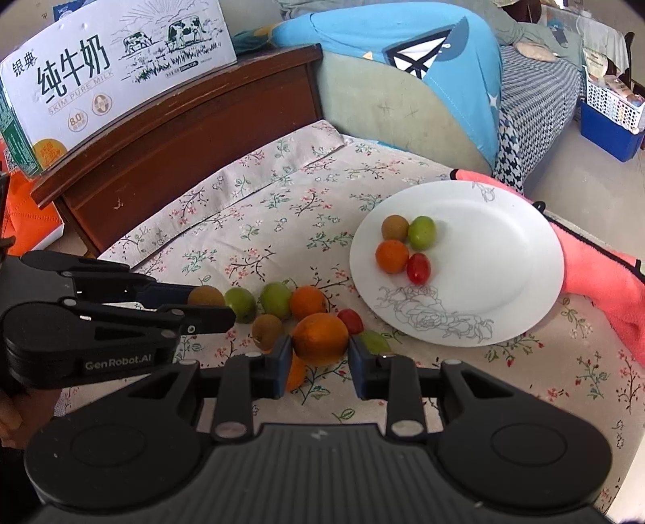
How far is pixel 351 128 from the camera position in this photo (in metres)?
0.50

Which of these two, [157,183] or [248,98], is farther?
[248,98]

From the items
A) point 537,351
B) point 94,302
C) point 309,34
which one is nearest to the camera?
point 94,302

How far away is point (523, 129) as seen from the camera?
17.63 inches

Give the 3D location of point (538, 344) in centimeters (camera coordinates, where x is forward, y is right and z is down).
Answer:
(19.3, 18.3, 6.1)

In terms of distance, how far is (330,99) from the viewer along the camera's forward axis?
0.49 metres

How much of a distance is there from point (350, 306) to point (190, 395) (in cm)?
19.2

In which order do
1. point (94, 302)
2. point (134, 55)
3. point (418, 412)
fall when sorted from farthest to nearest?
1. point (134, 55)
2. point (94, 302)
3. point (418, 412)

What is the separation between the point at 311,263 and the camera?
0.30 metres

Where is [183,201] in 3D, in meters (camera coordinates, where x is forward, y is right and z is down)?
(0.385, -0.189, -0.098)

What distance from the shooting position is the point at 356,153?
451 millimetres

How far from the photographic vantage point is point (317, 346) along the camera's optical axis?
13.6 cm

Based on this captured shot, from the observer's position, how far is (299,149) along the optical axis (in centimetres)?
45.8

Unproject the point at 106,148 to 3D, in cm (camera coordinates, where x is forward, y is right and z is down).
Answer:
(28.5, -26.6, -15.4)

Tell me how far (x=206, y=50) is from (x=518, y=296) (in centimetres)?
52.3

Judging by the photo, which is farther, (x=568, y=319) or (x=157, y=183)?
(x=157, y=183)

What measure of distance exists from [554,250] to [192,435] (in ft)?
0.98

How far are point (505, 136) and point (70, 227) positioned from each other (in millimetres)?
742

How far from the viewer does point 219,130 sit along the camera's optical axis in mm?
399

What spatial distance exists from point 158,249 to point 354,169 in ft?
1.01

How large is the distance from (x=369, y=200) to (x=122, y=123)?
334mm

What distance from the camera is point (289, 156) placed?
45.2cm

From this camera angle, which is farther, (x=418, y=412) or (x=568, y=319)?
(x=568, y=319)
